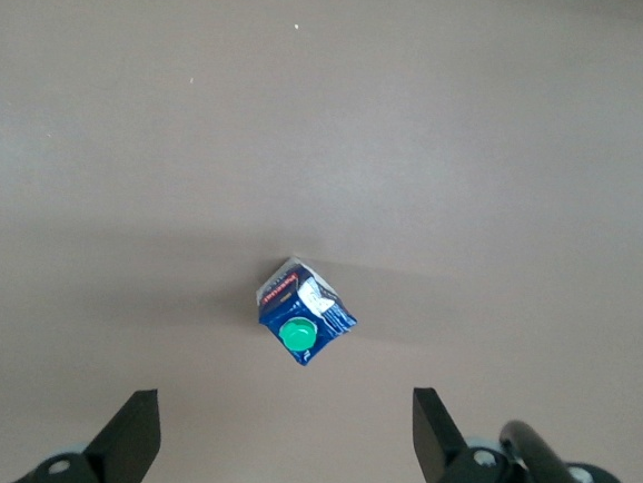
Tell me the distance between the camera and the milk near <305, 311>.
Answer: 40.8 centimetres
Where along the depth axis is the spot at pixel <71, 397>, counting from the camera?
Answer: 59.7 centimetres
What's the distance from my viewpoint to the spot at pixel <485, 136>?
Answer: 59.1 centimetres
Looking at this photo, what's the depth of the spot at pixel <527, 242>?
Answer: 60.7 centimetres
